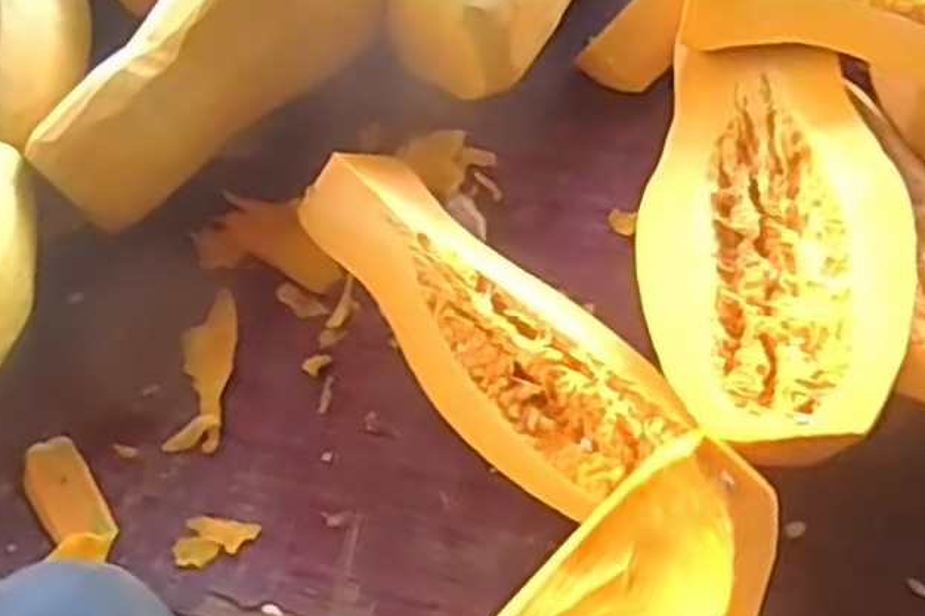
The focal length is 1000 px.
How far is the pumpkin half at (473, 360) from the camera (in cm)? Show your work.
Edges: (303, 195), (638, 464)
Physical size ≈ 26.2 cm
Size in pixels = sqrt((638 - 303)^2 + (464 - 195)^2) = 430 px
Distance from the camera = focal length * physical size / size in pixels = 1000 * 26.2 / 430 = 60.9 cm
